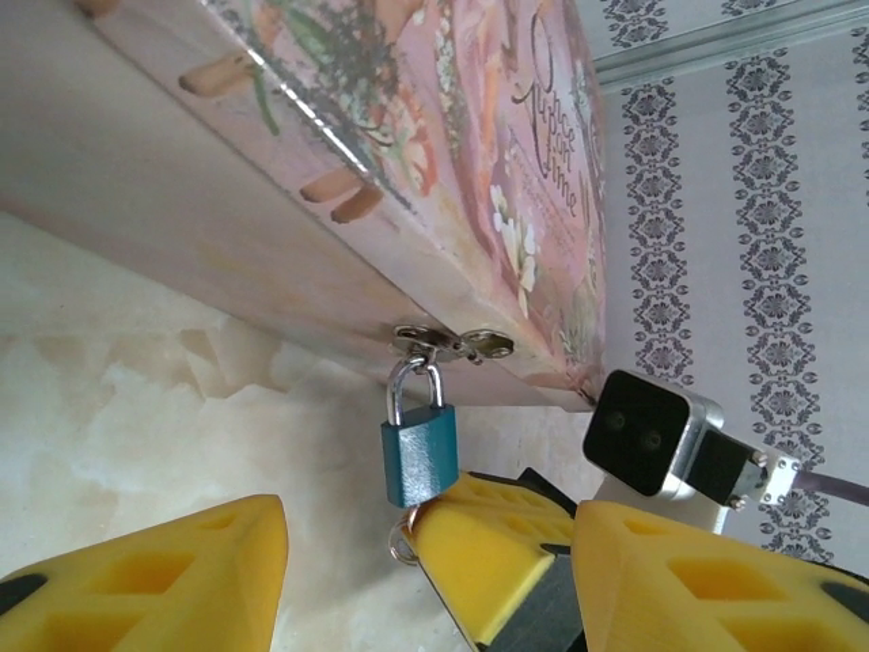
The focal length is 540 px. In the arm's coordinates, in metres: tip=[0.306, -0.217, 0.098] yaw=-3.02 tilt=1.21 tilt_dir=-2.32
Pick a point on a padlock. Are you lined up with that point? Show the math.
Padlock: pixel (418, 454)
Spot straight below the gripper: (121, 496)
Error right in the image ≈ 0.051 m
Error up in the image ≈ 0.011 m
Image right, in the arm's axes = (cos(yaw), sin(yaw)) = (cos(-3.02), sin(-3.02)) = (-0.993, -0.121)
Image up, in the arm's axes = (-sin(yaw), cos(yaw)) = (0.121, -0.993)
Move = error right × image right + error up × image up = 0.051 × (-0.993, -0.121) + 0.011 × (0.121, -0.993) = (-0.049, -0.017) m
New position = tip + move = (0.306, -0.217) + (-0.049, -0.017) = (0.257, -0.234) m
Distance to move = √((-0.049)² + (-0.017)²) = 0.052 m
Lined up (within 0.02 m)? 0.052 ≥ 0.02, so no
